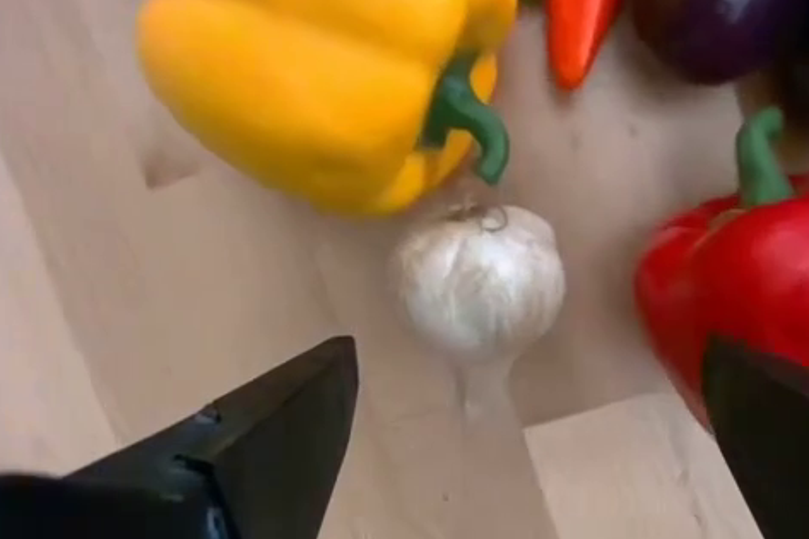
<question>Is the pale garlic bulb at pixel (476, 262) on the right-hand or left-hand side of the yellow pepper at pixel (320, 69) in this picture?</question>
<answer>right</answer>
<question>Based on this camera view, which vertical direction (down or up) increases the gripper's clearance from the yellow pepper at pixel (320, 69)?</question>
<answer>down</answer>
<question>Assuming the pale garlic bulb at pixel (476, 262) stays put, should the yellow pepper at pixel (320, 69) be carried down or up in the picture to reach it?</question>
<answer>down</answer>
